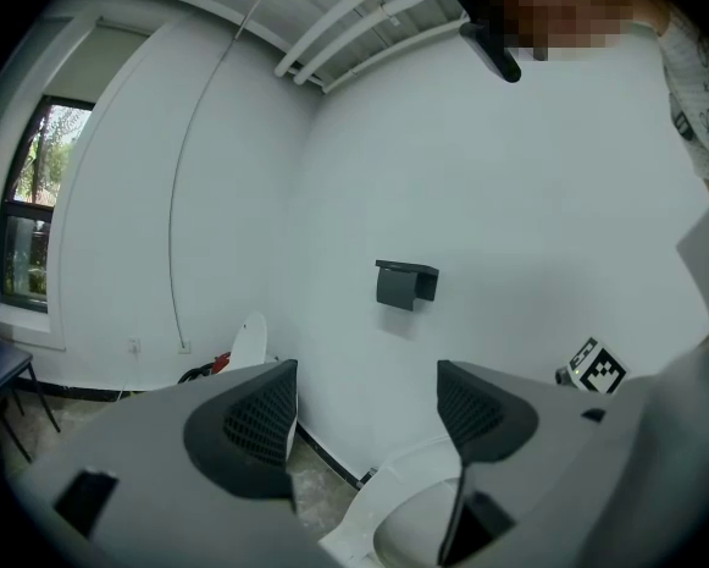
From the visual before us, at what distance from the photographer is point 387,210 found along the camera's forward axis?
688 millimetres

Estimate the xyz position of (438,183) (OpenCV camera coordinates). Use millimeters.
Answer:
(289, -347, 547)

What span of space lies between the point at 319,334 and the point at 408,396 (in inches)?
20.30

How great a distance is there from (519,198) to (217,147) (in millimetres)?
1592

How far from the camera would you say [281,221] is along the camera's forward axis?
1303 mm

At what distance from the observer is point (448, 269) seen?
0.516 meters

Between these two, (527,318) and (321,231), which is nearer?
(527,318)

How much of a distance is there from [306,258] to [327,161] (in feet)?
2.074

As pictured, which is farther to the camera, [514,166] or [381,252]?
[381,252]

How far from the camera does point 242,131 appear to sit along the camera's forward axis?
94.4 centimetres

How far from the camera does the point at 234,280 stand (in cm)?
113.9

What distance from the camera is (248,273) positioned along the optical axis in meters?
1.197

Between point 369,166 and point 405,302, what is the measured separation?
2.214 feet

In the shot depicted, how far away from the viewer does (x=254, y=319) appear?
72.7cm

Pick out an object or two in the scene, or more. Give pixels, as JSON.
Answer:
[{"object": "seat ring", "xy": [397, 536]}]

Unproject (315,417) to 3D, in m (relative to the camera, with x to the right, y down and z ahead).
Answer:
(-0.223, 0.734, 0.898)

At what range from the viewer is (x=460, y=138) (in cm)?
48.7
